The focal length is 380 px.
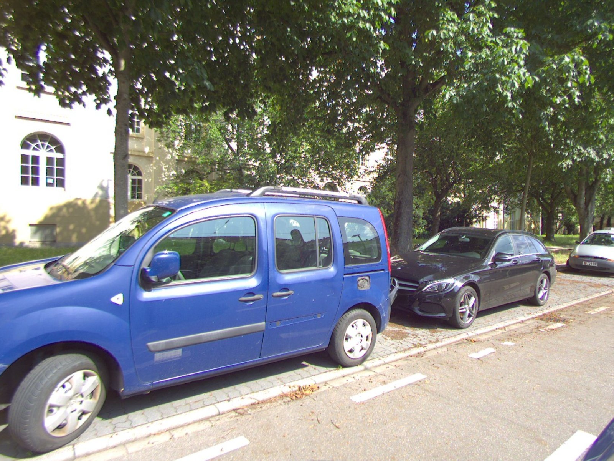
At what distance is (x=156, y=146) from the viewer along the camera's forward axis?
81.7 feet

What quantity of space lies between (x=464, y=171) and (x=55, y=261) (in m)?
19.1

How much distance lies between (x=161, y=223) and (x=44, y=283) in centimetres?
85

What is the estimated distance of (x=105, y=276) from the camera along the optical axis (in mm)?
2731

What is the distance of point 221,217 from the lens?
3.36 meters

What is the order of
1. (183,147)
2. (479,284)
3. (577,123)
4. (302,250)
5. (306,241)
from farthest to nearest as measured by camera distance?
(183,147), (577,123), (479,284), (306,241), (302,250)

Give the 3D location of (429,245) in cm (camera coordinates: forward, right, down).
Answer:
(743, 242, 29)

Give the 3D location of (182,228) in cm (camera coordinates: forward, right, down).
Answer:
(310, -100, -1)

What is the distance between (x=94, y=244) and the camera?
13.2ft

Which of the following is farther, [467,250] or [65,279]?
[467,250]

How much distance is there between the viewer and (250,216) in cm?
357

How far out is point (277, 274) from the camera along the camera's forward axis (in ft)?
15.8

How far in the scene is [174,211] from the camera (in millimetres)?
3148

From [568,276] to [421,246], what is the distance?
675 centimetres

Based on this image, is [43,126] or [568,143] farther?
[43,126]

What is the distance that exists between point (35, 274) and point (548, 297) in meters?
8.30

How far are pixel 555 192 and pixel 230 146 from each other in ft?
79.0

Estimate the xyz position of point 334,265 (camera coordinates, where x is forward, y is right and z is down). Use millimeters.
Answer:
(3878, 283, 340)

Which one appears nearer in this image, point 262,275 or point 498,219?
point 262,275

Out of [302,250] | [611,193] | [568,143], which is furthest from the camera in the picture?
[611,193]

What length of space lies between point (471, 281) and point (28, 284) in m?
5.63

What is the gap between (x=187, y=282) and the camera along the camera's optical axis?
451cm

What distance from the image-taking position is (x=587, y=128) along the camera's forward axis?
10618mm
